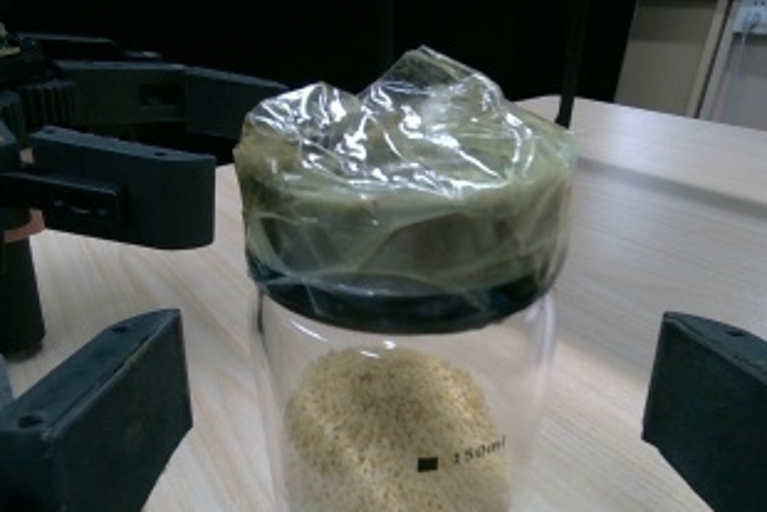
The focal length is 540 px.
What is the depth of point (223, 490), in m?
0.162
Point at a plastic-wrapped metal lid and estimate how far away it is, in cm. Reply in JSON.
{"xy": [407, 176], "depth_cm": 6.9}
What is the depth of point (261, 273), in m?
0.085
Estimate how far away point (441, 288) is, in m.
0.074
